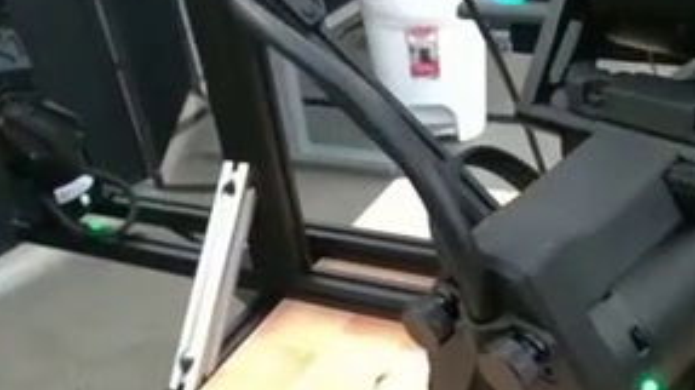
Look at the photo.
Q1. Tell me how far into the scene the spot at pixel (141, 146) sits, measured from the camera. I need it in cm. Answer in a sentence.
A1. The camera is separated from the spot at pixel (141, 146) by 262.9 cm.

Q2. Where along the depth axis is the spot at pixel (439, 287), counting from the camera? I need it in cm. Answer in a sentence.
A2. In camera coordinates, the spot at pixel (439, 287) has a depth of 19.1 cm.

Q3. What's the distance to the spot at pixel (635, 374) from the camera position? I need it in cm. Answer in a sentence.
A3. The z-distance from the camera to the spot at pixel (635, 374) is 17.0 cm.

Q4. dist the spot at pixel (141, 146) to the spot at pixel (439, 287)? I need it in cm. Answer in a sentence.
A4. distance from the spot at pixel (141, 146) to the spot at pixel (439, 287) is roughly 253.9 cm

